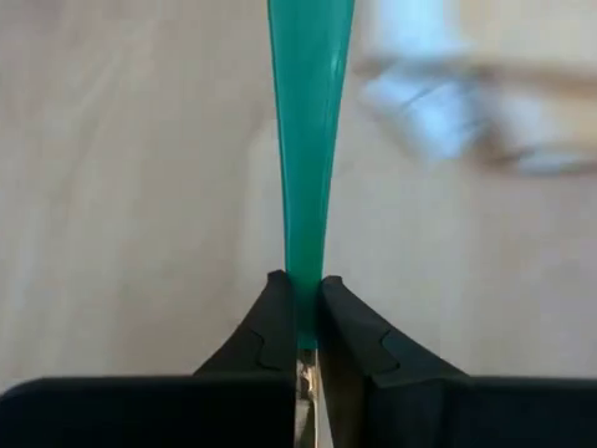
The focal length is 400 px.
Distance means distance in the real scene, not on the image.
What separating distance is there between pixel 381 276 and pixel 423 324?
0.082ft

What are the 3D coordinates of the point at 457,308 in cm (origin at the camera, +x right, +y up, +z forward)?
(6.4, -3.4, 16.9)

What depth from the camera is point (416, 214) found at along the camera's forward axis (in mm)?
176

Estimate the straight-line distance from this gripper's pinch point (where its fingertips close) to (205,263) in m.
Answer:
0.066

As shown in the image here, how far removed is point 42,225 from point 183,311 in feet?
0.230

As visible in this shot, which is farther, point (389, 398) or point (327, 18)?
point (327, 18)

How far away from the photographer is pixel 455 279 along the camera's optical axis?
172mm

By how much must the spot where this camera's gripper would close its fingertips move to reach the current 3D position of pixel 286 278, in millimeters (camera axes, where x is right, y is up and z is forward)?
(-4, 5, -7)

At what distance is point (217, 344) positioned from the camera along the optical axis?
0.157 meters

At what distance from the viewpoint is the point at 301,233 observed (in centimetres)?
9.0

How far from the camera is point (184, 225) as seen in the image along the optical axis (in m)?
0.165

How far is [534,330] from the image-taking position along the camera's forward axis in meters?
0.170

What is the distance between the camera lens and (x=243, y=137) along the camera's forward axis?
17.6 cm

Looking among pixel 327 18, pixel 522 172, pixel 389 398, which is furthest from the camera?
pixel 522 172

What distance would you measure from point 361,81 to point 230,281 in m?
0.108

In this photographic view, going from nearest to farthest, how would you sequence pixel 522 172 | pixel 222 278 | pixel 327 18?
pixel 327 18
pixel 222 278
pixel 522 172

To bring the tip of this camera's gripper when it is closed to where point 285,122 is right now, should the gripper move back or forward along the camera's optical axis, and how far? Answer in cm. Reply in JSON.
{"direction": "back", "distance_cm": 2.6}

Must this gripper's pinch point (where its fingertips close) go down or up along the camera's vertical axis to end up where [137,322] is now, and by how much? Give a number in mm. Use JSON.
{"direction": "down", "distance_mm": 21}

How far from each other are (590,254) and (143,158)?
0.640 feet

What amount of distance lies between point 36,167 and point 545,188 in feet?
0.727

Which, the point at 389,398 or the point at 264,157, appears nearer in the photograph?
the point at 389,398

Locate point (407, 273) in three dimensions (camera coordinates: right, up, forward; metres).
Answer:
(0.044, -0.020, 0.170)

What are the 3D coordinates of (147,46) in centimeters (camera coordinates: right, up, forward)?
(-7.0, 8.2, 18.0)

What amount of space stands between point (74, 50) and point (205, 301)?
5.17 inches

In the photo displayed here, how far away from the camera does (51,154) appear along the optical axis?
0.165 m

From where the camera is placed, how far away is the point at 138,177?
0.549 ft
